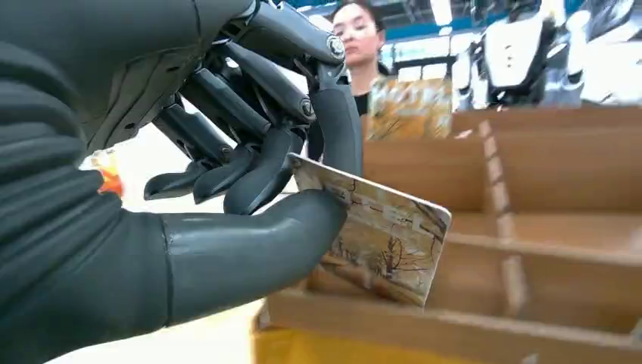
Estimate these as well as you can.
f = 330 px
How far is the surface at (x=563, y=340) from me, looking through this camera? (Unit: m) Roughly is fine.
0.12
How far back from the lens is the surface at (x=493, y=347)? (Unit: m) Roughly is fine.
0.13
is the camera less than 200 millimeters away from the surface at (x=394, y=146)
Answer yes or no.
No
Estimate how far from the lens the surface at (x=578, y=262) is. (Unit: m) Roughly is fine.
0.13
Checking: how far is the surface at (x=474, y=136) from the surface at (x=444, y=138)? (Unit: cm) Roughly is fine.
2
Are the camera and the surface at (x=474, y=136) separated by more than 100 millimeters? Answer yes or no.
Yes
